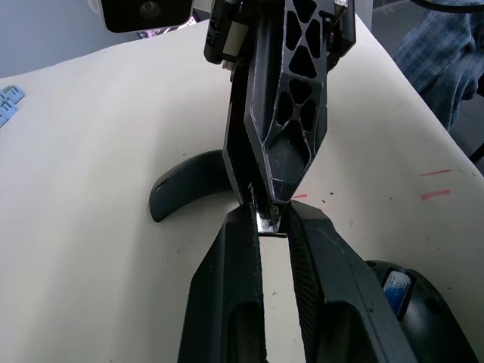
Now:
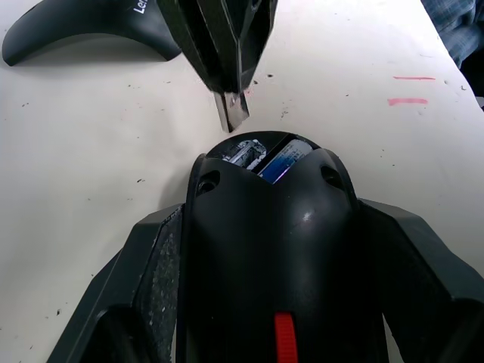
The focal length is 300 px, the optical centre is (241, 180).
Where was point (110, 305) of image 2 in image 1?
on the gripper
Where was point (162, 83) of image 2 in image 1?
hidden
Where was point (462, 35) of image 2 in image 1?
[469, 62]
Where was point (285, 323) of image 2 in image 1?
out of view
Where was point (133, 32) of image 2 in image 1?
hidden
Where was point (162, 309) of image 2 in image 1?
on the gripper
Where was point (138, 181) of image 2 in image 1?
[274, 296]
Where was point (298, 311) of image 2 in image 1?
out of view
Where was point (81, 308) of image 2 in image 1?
on the gripper
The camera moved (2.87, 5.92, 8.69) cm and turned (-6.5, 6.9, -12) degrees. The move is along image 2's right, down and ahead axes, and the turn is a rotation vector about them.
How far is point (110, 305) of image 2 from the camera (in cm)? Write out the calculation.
Match in image 1: it moves with the camera, so can't triangulate
Depth by eye ≈ 5.4 cm
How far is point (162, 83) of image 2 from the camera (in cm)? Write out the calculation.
Match in image 1: hidden, so can't triangulate
Depth by eye ≈ 17.7 cm
